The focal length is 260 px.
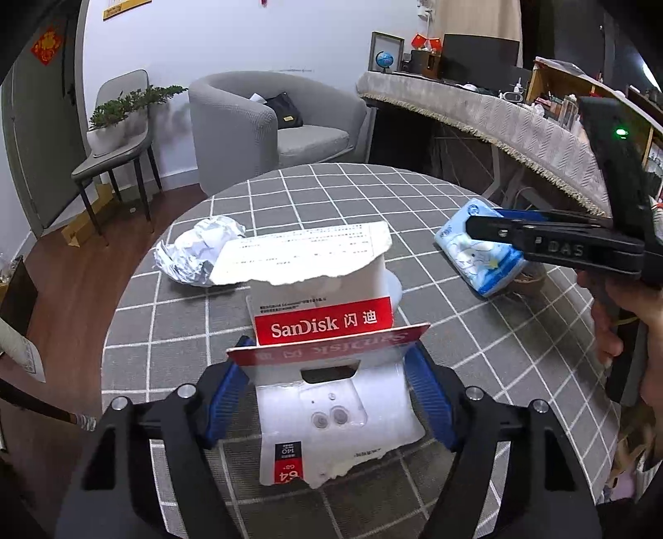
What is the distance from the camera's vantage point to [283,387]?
112 mm

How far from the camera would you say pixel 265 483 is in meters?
0.083

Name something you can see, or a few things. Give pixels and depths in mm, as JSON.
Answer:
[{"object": "crumpled paper ball", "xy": [198, 253], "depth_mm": 139}, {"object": "checked table", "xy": [332, 195], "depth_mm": 266}]

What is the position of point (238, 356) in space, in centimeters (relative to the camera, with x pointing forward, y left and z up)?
(8.8, 3.4, -3.0)

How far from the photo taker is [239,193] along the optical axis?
0.255 meters

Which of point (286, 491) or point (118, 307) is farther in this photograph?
point (118, 307)

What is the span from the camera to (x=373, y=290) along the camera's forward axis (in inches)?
5.28

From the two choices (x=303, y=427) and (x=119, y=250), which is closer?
(x=303, y=427)

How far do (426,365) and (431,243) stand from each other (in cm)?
15.6

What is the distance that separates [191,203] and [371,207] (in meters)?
1.266

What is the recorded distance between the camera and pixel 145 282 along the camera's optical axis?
15.9 centimetres

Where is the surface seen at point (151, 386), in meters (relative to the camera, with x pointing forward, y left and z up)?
(0.108, 0.100, -0.063)

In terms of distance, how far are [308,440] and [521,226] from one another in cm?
16.7

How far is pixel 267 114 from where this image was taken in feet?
2.038

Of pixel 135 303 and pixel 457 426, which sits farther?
pixel 135 303

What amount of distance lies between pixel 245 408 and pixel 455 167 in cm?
165.7

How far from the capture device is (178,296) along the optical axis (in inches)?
6.06

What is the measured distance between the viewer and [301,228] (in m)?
0.219
